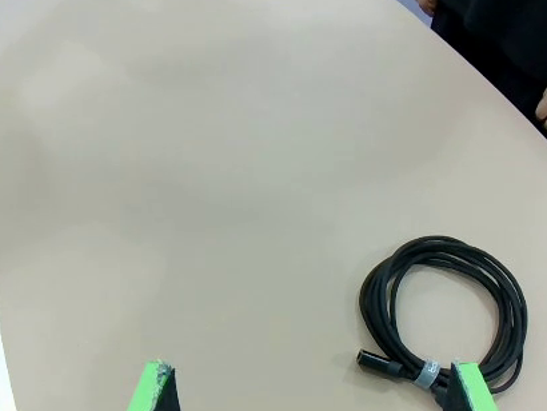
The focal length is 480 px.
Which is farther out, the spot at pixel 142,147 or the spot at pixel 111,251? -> the spot at pixel 142,147
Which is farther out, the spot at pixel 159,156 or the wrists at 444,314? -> the spot at pixel 159,156
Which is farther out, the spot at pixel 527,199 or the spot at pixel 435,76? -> the spot at pixel 435,76
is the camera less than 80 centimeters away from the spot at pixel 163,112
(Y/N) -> Y
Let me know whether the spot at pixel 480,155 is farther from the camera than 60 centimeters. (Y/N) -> N
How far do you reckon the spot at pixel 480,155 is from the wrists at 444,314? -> roughly 20.8 centimeters
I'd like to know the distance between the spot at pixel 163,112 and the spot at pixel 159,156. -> roughly 6.4 centimeters
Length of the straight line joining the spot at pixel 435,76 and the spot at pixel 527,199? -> roughly 20.5 centimeters
